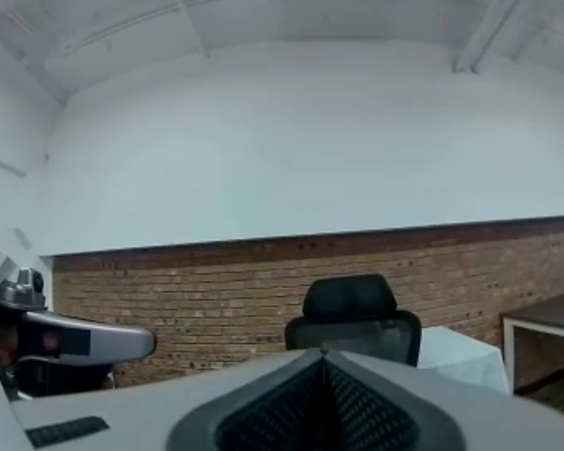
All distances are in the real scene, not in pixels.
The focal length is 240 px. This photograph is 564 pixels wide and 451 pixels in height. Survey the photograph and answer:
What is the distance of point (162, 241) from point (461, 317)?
206.1 cm

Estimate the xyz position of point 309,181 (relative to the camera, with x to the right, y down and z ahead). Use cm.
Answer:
(16.6, -27.2, 149.6)

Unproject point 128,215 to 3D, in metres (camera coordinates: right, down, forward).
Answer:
(-1.102, -0.074, 1.652)

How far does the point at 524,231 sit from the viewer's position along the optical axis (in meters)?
1.312

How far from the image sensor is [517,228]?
4.357 ft

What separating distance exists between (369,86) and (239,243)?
1454 mm

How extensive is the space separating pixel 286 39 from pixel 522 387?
11.001 ft

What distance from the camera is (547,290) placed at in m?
1.192

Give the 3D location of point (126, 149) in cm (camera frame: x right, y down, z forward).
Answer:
(-122.5, -59.2, 177.0)

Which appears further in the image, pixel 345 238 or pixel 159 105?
pixel 159 105

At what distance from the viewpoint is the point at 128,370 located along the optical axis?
157.2 centimetres

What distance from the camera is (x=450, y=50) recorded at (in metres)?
1.580

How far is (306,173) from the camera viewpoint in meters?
1.508

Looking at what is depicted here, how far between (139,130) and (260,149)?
104.4cm

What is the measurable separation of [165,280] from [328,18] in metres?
2.300

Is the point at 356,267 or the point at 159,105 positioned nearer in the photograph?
the point at 356,267

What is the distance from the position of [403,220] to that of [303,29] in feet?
5.546

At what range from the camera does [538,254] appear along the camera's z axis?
125.7 centimetres

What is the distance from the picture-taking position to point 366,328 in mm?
825

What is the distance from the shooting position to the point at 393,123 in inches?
58.93
